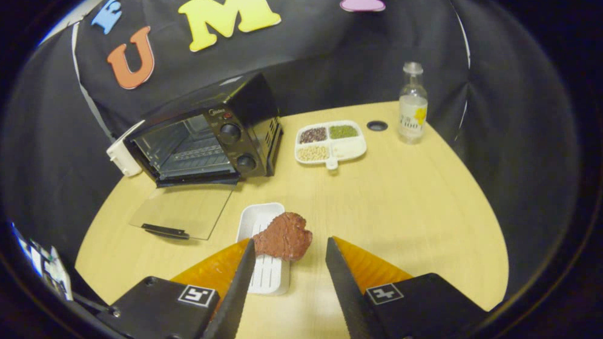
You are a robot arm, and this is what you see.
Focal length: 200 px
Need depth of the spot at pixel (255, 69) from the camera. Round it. 58 cm.
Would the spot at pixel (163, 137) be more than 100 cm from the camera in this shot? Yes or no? No.
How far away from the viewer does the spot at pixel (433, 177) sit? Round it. 31 cm.
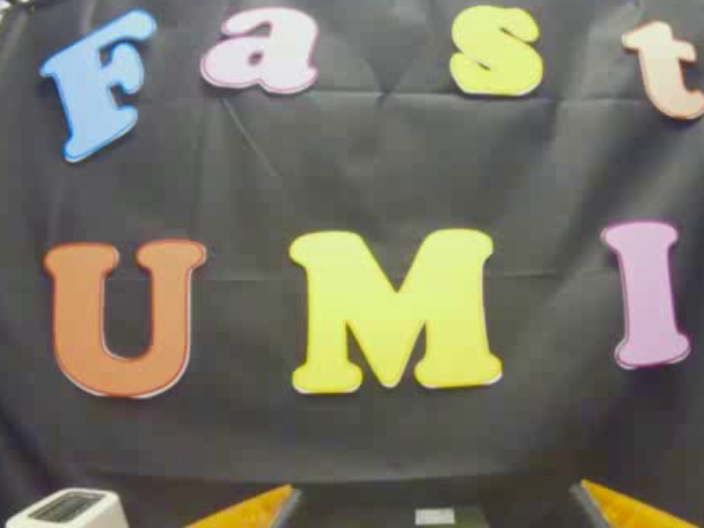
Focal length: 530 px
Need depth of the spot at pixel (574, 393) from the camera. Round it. 82 cm.
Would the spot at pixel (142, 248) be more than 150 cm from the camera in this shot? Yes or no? No.
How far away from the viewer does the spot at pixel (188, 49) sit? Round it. 96 cm.
